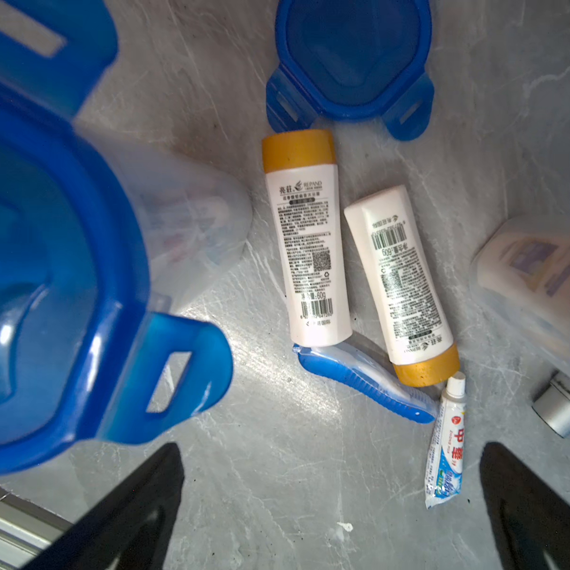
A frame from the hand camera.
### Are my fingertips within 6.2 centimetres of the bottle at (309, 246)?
no

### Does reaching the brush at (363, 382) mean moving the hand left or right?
right

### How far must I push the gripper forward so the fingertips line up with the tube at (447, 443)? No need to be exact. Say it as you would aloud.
nine centimetres

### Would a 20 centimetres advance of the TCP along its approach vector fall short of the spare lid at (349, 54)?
no

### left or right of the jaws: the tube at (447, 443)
right

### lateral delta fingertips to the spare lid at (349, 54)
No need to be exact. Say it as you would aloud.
one centimetre to the right

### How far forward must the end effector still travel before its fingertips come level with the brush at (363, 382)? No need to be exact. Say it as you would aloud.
ten centimetres

